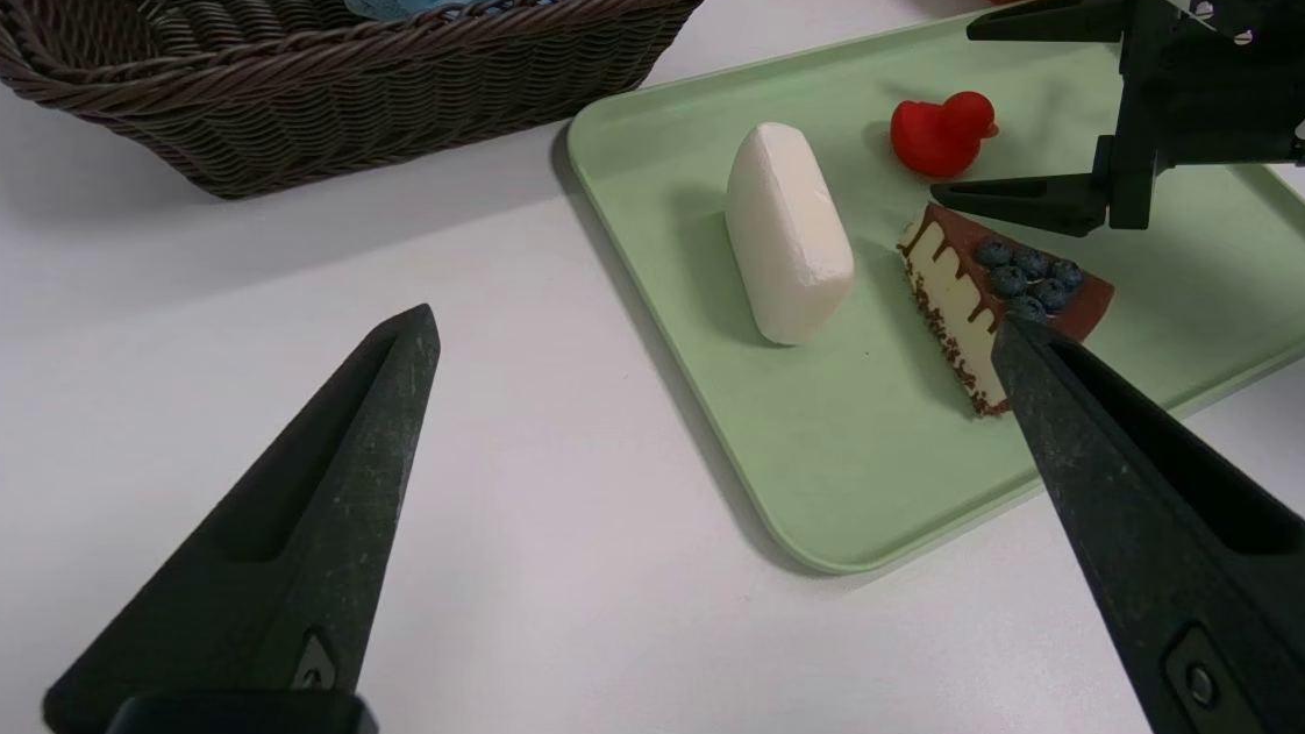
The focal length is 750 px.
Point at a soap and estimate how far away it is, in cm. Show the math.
Location: (788, 232)
Edges: (755, 128), (817, 333)
Apparent size = sqrt((817 - 755)^2 + (333 - 128)^2) = 214 px
True size: about 9.4 cm
Distance = focal length * true size / apparent size = 750 * 9.4 / 214 = 32.9 cm
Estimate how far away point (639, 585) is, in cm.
28.7
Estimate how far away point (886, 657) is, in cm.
28.4
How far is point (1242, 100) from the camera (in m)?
0.293
